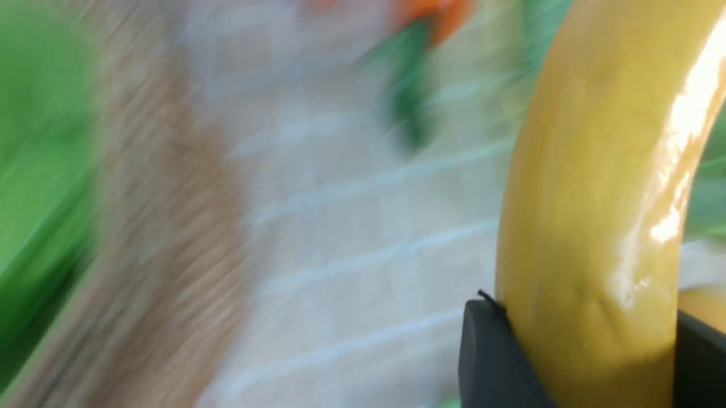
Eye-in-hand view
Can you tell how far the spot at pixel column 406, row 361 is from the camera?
It's 28.1 centimetres away.

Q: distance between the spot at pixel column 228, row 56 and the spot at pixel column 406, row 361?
Best guess: 22.5 centimetres.

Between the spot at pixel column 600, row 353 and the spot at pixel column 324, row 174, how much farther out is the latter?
Roughly 23.1 centimetres farther from the camera.

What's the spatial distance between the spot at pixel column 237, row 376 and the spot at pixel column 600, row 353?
roughly 22.9 centimetres

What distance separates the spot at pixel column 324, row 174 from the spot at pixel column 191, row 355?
Somewhere around 12.7 centimetres.

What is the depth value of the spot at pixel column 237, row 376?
That's 27.5 centimetres.

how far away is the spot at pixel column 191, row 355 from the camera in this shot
Maybe 27.7 centimetres.

